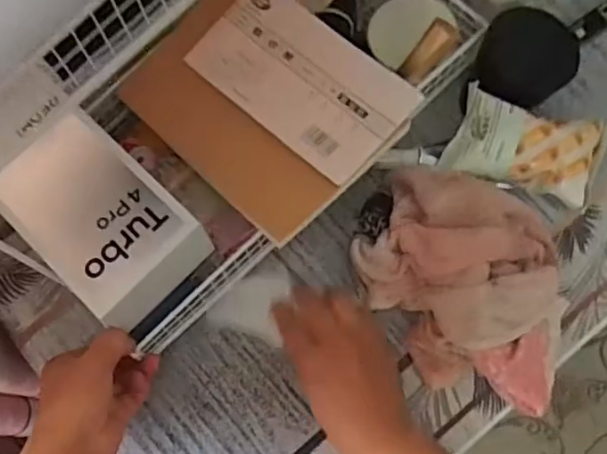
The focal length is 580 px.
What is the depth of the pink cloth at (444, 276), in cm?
45.2
